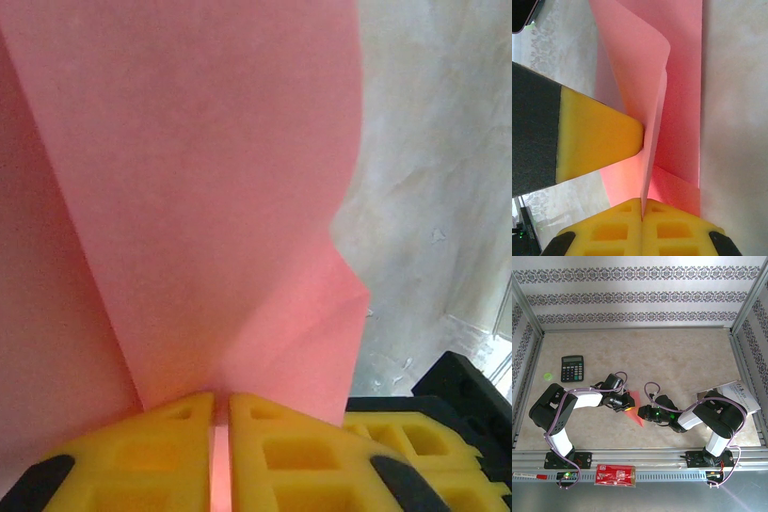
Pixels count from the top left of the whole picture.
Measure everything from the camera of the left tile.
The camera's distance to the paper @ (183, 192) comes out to seven centimetres.
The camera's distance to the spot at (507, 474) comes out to twelve centimetres.
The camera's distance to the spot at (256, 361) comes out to nine centimetres.
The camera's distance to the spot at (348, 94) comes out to nine centimetres.
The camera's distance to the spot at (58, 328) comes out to six centimetres.
